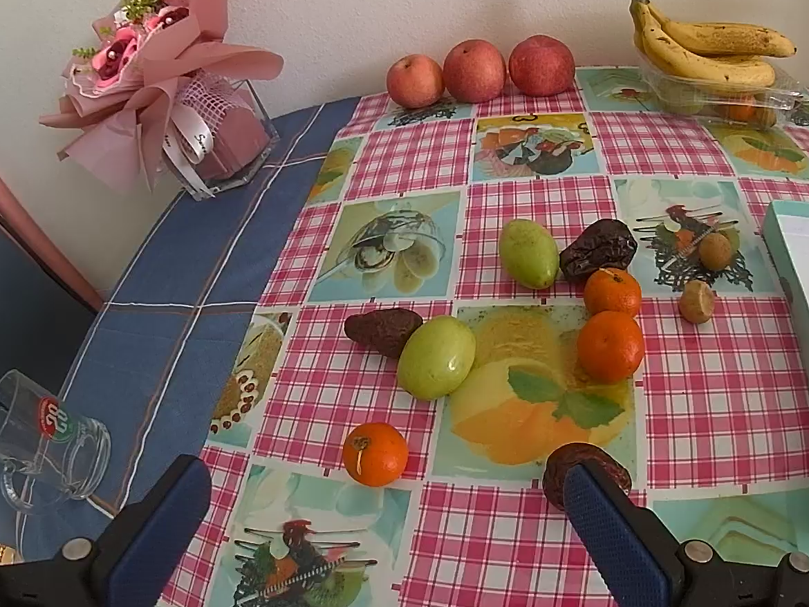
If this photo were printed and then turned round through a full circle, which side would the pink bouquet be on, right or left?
left
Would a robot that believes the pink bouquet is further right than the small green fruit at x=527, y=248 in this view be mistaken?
yes
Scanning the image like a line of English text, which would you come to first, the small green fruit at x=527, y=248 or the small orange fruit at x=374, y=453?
the small orange fruit
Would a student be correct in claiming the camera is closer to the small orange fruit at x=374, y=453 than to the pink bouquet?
yes
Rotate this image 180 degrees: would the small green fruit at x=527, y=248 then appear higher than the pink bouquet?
yes
